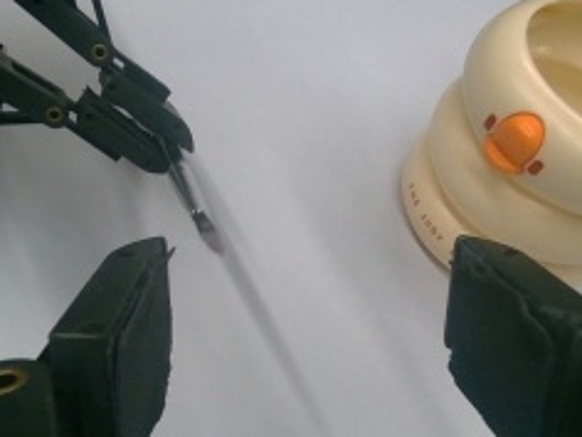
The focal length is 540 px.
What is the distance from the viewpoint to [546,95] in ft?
0.616

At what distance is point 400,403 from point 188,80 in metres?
0.195

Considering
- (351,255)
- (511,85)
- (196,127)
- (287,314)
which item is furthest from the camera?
(196,127)

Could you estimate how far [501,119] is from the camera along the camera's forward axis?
0.194 m

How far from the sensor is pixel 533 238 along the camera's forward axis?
8.51 inches

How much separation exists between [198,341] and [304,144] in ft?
0.396

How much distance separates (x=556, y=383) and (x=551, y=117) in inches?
5.38

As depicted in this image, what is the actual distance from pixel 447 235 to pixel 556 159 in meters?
0.066

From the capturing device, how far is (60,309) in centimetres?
21.3

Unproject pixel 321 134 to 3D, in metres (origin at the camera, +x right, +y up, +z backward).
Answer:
(0.016, 0.045, -0.291)

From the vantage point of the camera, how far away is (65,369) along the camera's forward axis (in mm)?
65

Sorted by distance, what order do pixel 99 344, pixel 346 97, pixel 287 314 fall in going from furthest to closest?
1. pixel 346 97
2. pixel 287 314
3. pixel 99 344

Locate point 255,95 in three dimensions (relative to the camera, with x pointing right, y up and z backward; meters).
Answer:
(-0.020, 0.067, -0.296)

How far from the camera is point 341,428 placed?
21.3cm

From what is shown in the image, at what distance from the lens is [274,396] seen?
0.214m

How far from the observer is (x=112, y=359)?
2.56 inches

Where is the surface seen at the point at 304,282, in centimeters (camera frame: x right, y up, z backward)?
(0.6, -2.9, -24.3)

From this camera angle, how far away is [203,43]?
0.309 meters

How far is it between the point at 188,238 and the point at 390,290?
3.79 inches

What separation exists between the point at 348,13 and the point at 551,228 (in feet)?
0.665

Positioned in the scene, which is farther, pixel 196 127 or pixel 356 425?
pixel 196 127

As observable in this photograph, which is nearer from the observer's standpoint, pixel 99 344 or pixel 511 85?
pixel 99 344

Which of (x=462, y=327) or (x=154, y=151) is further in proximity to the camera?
(x=154, y=151)
